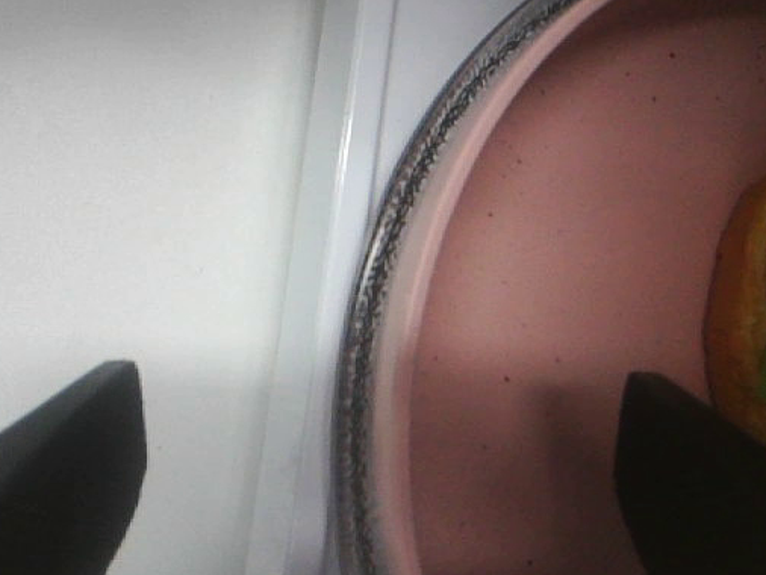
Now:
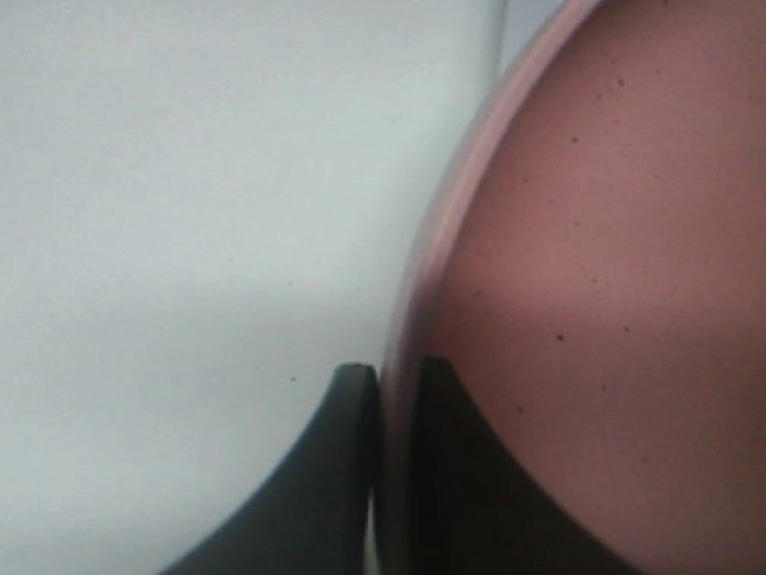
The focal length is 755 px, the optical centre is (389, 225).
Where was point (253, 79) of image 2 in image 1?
[43, 257]
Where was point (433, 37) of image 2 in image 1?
[227, 209]
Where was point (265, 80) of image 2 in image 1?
[56, 258]
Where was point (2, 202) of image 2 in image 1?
out of view
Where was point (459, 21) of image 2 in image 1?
[252, 194]
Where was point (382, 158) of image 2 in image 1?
[176, 326]
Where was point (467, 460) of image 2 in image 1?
on the gripper
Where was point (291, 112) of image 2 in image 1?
[82, 287]
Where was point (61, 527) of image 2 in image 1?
out of view
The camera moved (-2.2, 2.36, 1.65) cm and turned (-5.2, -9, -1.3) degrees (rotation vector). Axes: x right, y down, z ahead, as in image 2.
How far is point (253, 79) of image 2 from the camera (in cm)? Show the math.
In image 1: (43, 257)
Lens distortion: small
With the camera's turn undone = (43, 257) rotated by (5.2, 9, 1.3) degrees = (178, 182)
Disparity in y = 182 - 79 = 103 px
Pixels from centre = 182 - 225 = -43 px
Depth = (focal length × move down - pixels from centre × move ahead) / disparity = (755 × 2.36 - (-43) × 1.65) / 103 = (1781.8 - (-70.95)) / 103 = 1852.75 / 103 = 18.0 cm
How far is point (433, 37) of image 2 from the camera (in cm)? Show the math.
In image 1: (227, 209)
Lens distortion: small
With the camera's turn undone = (227, 209) rotated by (5.2, 9, 1.3) degrees = (349, 139)
Disparity in y = 139 - 37 = 102 px
Pixels from centre = 139 - 225 = -86 px
Depth = (focal length × move down - pixels from centre × move ahead) / disparity = (755 × 2.36 - (-86) × 1.65) / 102 = (1781.8 - (-141.9)) / 102 = 1923.7 / 102 = 18.9 cm
